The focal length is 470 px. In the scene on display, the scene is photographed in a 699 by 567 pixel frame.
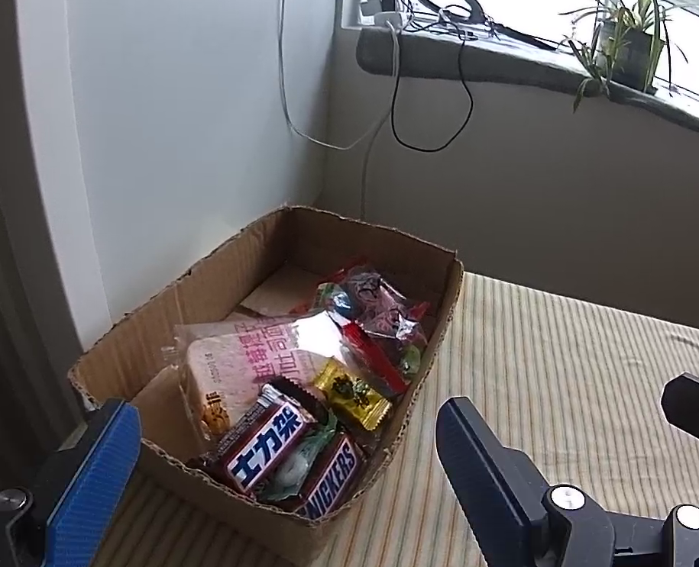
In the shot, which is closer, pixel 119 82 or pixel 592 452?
pixel 119 82

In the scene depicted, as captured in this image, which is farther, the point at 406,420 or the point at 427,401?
the point at 427,401

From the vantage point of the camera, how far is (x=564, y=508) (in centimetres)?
7.1

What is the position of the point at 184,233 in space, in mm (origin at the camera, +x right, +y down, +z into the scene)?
(-140, -43, 381)

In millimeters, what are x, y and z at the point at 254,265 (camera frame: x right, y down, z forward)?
(-79, -15, 387)

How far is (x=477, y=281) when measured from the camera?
45.4 centimetres

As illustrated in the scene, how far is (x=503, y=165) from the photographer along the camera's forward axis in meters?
0.763

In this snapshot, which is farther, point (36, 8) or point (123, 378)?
point (123, 378)

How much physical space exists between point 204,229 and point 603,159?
2.206 feet

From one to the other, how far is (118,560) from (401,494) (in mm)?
164

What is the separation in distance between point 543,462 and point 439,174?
598mm

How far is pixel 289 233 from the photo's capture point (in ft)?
1.374

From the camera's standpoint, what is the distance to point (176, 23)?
0.929ft

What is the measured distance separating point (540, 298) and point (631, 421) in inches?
6.32

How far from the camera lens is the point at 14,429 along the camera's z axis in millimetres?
335

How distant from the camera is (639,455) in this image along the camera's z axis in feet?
0.962

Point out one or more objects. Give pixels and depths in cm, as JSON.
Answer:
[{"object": "visible snacks", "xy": [299, 373], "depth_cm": 27.5}]

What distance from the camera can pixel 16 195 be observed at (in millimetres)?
196
